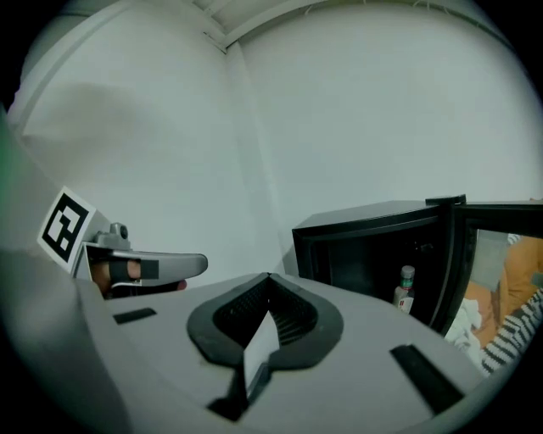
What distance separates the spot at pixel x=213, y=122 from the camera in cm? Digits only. 55.9
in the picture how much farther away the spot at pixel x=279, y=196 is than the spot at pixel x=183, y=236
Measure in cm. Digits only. 26.9
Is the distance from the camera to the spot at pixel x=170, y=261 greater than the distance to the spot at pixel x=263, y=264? no
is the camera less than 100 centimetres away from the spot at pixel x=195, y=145 yes
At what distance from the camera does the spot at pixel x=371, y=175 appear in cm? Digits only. 46.2
